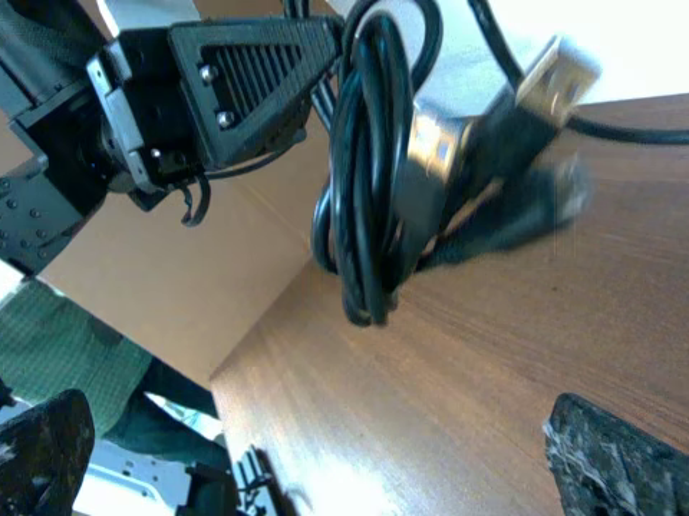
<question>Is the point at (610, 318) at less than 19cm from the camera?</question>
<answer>no</answer>
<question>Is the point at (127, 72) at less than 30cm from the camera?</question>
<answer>yes</answer>
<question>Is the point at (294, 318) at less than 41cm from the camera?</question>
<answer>no</answer>
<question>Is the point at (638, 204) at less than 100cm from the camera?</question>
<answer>yes</answer>
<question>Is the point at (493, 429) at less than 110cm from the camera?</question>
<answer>yes</answer>
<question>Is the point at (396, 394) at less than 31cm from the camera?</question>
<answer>no</answer>
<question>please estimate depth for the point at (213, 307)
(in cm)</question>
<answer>102.9</answer>
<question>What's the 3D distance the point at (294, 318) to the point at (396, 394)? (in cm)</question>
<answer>38.2</answer>
